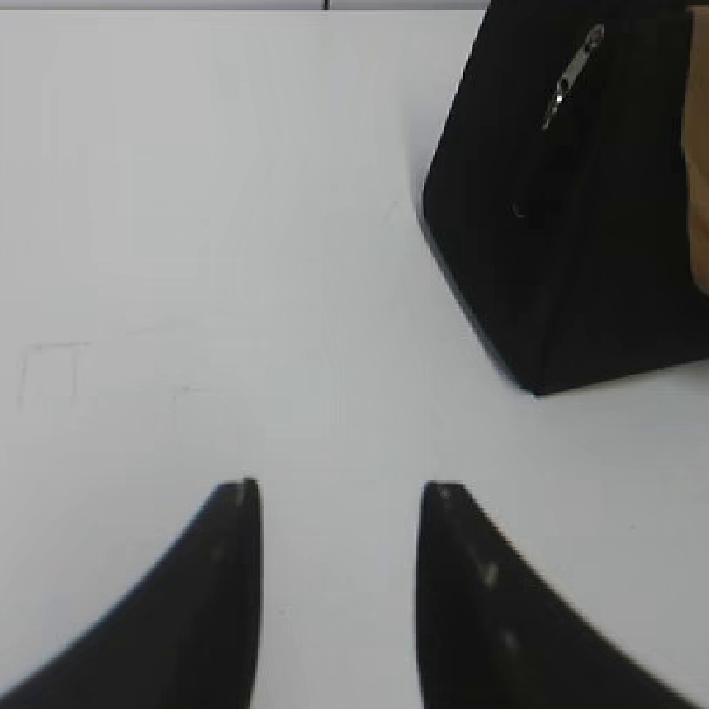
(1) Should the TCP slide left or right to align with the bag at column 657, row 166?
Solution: right
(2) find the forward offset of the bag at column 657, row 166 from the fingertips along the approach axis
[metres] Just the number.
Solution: 0.235
